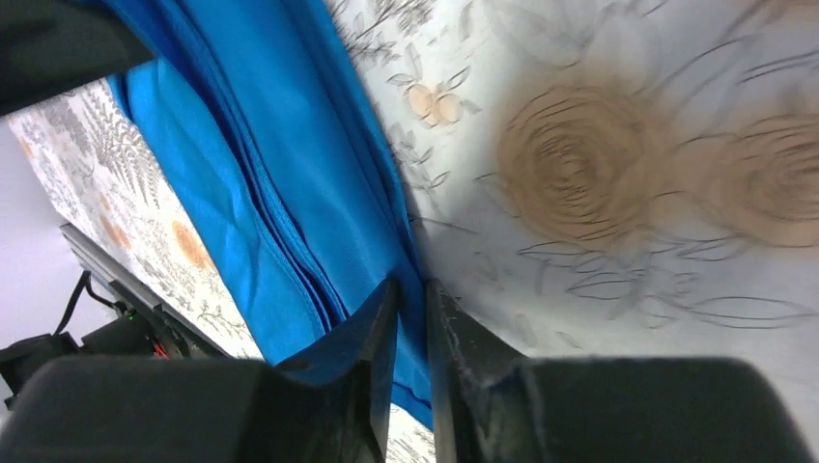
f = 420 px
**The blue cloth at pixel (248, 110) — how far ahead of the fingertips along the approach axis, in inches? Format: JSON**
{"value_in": 2.4}

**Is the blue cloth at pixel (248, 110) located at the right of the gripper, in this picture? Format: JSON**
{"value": false}

